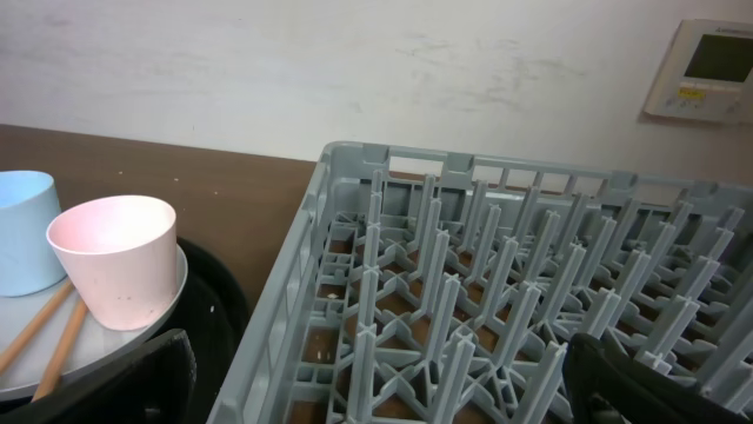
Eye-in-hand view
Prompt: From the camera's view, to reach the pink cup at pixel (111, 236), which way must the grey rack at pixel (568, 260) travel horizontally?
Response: left

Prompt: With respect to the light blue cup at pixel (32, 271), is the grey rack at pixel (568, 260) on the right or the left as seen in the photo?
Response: right

